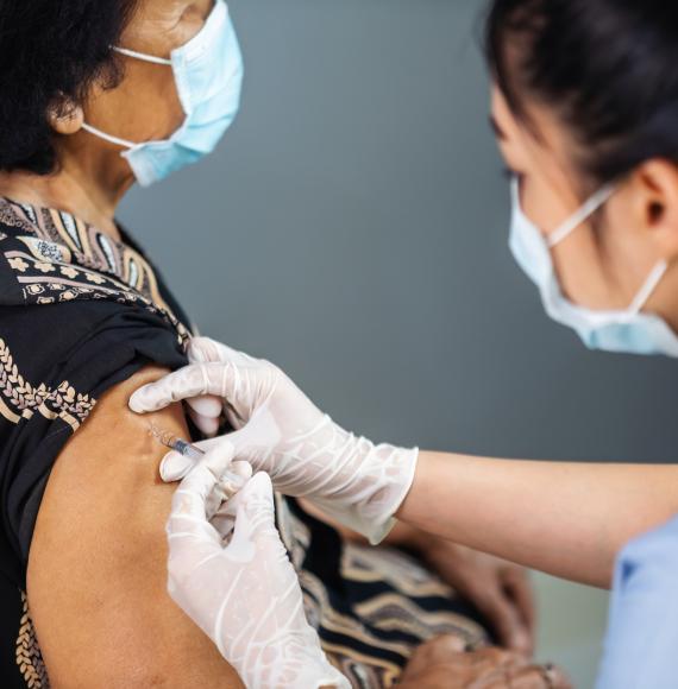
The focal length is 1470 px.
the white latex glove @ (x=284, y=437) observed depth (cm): 101.5
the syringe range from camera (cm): 93.1
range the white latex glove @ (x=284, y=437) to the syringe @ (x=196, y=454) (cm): 10.0
